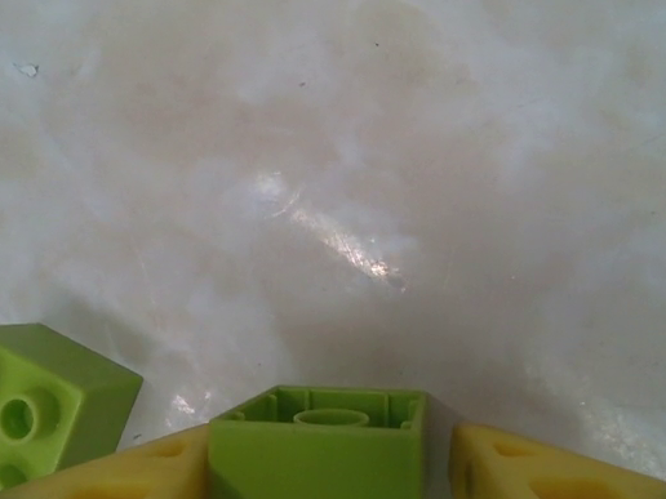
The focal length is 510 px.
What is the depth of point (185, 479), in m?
0.070
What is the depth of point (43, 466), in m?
0.094
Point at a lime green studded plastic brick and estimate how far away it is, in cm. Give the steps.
Position in the image: (319, 485)
Edges: (208, 473), (422, 473)
Apparent size = 422 − 208 = 214 px
Actual size ≈ 3.1 cm
Depth = focal length × actual size ÷ apparent size = 510 × 3.1 ÷ 214 = 7.4 cm
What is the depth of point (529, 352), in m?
0.097
